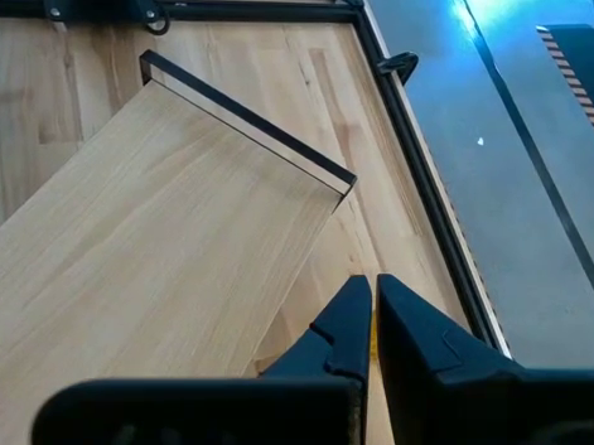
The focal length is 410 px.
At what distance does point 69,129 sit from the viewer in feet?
1.610

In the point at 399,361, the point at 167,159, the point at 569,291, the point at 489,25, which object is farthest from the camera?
the point at 489,25

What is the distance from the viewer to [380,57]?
2.058ft

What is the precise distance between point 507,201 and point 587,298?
0.522 metres

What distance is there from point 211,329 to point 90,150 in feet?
0.558

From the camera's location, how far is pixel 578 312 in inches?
62.19

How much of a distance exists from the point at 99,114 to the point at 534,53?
238.7cm

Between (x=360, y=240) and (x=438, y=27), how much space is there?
1944mm

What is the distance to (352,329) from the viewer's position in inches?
2.86

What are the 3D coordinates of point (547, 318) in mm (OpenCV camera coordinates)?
(996, 382, 1537)

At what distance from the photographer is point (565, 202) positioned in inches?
70.34

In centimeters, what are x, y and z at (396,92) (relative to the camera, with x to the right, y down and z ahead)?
(15.3, -19.8, 61.4)

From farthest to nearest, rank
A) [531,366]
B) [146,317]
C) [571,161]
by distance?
1. [571,161]
2. [531,366]
3. [146,317]

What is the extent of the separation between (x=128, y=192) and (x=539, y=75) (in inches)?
94.14

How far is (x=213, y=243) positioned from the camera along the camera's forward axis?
1.075 ft

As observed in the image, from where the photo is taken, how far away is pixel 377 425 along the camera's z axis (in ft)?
1.451

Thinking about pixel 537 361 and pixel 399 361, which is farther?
pixel 537 361

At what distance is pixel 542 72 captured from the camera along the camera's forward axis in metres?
2.097

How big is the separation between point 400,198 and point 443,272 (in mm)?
116

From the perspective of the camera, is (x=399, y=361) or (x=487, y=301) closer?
(x=399, y=361)

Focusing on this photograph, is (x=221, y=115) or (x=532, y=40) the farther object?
(x=532, y=40)

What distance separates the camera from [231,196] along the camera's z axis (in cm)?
34.6

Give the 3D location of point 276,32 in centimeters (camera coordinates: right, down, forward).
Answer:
(-2.9, -28.7, 62.1)
